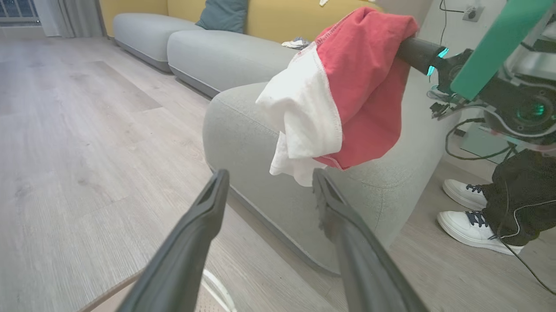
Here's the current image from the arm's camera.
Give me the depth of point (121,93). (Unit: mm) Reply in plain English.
The range from the camera to point (121,93) is 1299mm.

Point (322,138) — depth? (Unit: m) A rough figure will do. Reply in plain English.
The distance between the lens and point (322,138) is 0.19m.

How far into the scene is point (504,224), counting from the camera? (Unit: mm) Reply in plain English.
In this image, the depth of point (504,224) is roughly 625mm.

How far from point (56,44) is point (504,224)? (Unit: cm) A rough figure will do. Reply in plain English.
Straight-line distance, point (504,224) to point (56,44): 362cm.

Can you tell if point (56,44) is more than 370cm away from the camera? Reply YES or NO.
NO

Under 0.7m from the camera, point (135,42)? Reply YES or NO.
NO

